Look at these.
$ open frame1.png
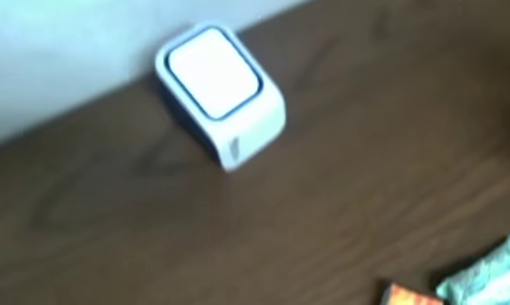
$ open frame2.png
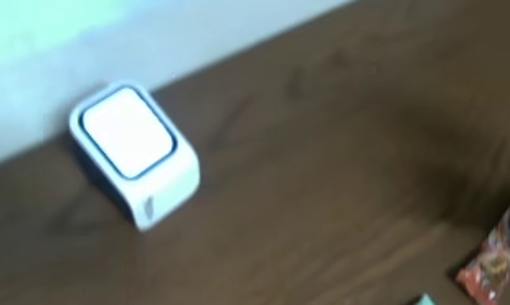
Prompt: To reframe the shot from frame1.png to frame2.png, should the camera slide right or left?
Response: right

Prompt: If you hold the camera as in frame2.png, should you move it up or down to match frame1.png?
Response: down

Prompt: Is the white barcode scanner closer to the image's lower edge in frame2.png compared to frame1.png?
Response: yes

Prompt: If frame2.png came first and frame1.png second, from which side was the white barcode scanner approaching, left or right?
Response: left

